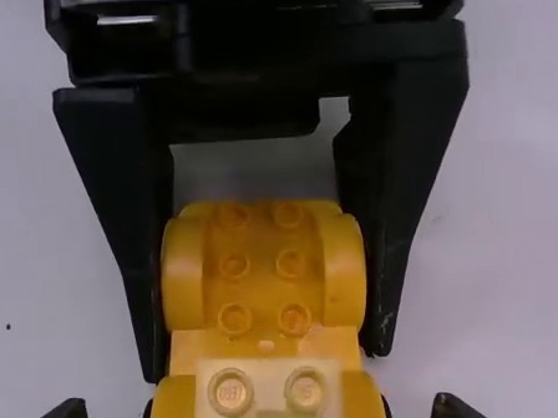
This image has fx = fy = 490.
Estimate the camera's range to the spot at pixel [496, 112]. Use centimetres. About 20.0 cm.
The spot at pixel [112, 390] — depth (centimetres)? About 13.8 cm.
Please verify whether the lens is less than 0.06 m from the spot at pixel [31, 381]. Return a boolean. False
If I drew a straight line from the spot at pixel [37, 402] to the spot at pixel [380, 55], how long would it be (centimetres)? About 13.1 cm.
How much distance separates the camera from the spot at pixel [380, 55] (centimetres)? About 11.0 cm.
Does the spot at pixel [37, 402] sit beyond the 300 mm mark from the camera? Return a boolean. False
